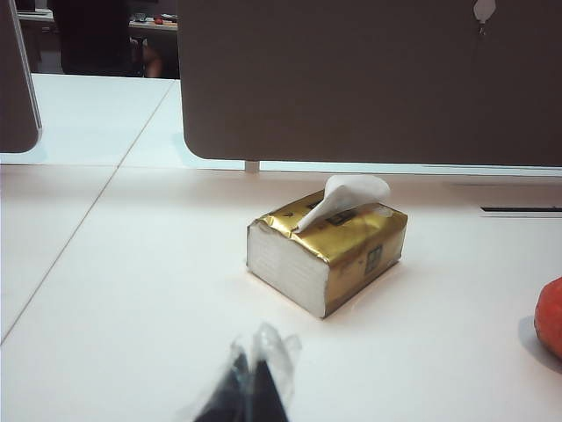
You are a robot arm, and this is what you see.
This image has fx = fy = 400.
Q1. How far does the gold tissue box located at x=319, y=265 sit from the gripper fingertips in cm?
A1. 23.4cm

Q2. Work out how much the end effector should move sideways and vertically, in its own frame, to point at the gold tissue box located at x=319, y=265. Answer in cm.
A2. 3.3cm to the right, 11.8cm down

